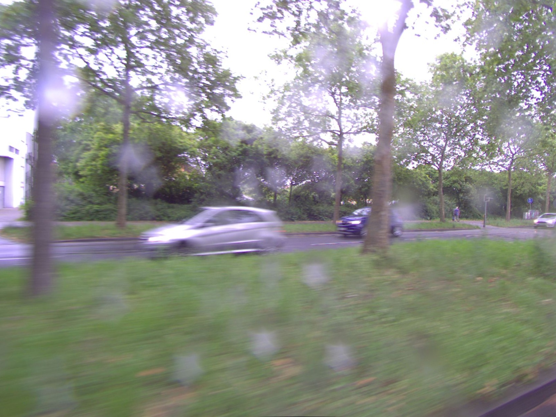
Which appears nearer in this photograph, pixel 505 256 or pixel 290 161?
pixel 505 256

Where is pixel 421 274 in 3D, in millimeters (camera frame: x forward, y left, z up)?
(5858, -2527, -1117)

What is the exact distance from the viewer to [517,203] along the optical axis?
5067cm

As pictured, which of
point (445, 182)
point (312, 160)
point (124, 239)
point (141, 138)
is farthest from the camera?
point (445, 182)

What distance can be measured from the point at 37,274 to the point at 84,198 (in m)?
20.5

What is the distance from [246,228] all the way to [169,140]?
1434cm

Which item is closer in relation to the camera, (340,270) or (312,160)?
(340,270)

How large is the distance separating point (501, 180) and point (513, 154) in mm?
4090

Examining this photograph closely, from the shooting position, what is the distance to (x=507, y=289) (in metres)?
4.98

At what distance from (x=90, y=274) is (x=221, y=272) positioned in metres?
3.07

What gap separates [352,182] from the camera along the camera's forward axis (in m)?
29.5

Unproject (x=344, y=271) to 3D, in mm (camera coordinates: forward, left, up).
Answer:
(5897, -1176, -1059)

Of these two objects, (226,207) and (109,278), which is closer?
(109,278)

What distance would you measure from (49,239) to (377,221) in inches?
203

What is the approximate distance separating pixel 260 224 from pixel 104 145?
53.1 feet

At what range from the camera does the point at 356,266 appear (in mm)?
6097

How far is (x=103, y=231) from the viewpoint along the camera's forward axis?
1587cm

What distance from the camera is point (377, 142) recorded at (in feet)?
23.0

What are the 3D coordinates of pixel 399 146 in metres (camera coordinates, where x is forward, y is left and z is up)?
(29.36, -10.68, 5.23)

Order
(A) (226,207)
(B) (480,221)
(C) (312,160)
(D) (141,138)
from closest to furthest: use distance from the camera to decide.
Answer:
1. (D) (141,138)
2. (A) (226,207)
3. (C) (312,160)
4. (B) (480,221)

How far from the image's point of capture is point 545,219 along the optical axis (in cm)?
3134

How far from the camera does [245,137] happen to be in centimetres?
2467

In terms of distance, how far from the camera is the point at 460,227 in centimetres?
2723
